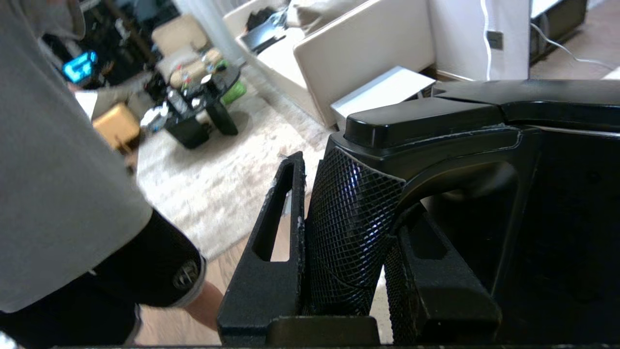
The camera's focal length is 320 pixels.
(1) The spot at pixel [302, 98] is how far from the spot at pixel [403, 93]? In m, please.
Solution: Approximately 0.67 m
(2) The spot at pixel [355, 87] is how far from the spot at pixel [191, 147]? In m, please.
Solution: Approximately 1.61 m
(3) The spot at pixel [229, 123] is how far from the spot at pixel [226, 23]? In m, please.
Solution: Approximately 1.40 m
